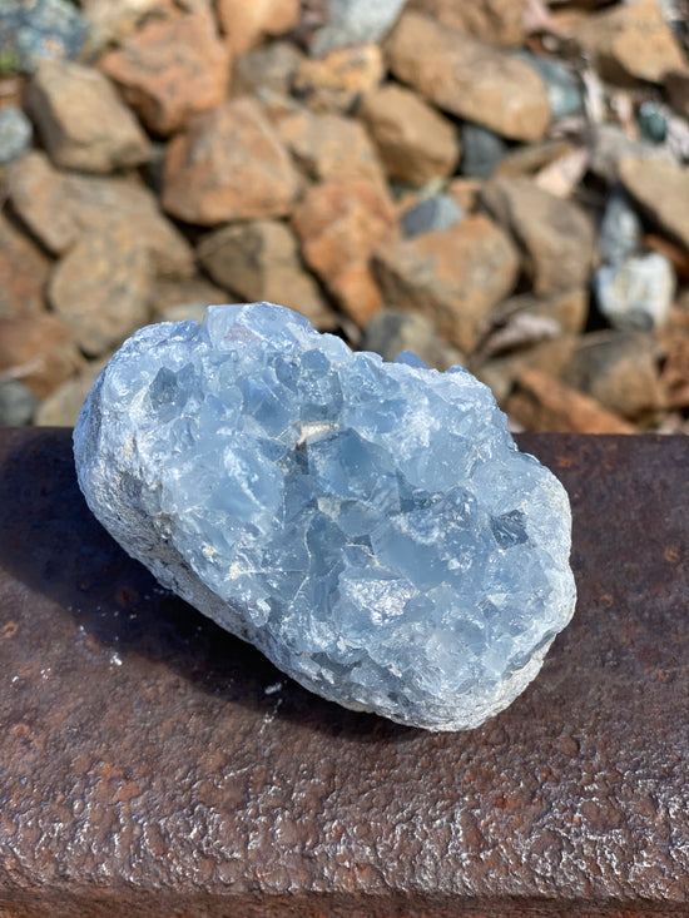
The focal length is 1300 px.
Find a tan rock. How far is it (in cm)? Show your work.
Pixel: (94, 212)
Endpoints: (8, 179), (191, 249)
Size in the image = √((191 − 8)² + (249 − 179)²) = 196 px
Physical size ≈ 5.2 cm
Distance from the camera = focal length × physical size / size in the image = 1300 × 5.2 / 196 = 34.5 cm
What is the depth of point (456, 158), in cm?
39.2
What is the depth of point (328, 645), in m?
0.166
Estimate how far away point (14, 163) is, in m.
0.347
